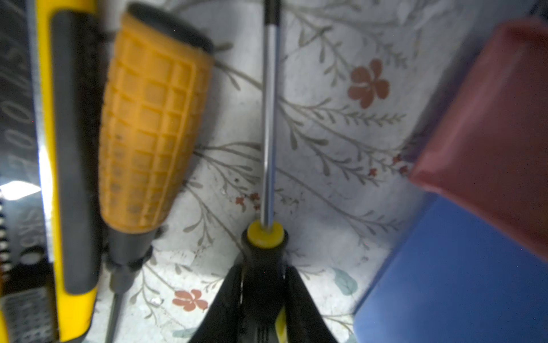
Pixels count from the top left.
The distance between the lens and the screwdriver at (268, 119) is 6.4 centimetres.
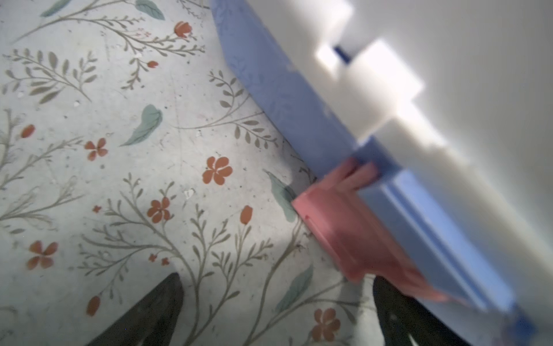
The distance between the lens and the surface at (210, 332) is 9.6 centimetres.
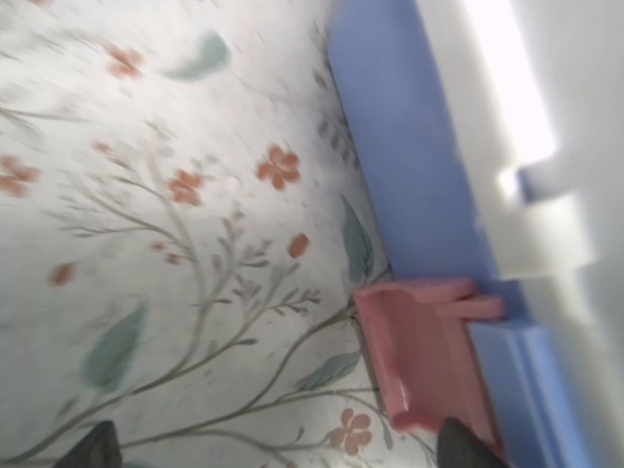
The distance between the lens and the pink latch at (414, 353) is 12.2 centimetres.
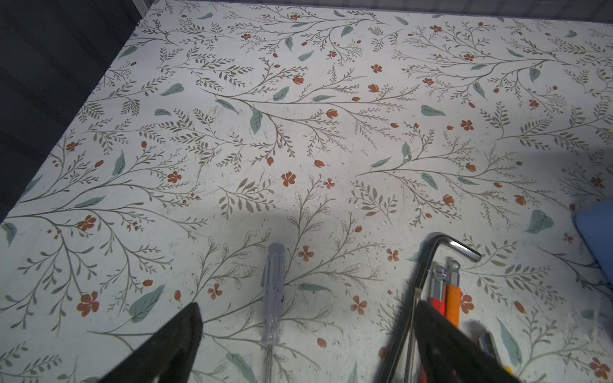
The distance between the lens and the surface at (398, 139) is 26.5 centimetres.
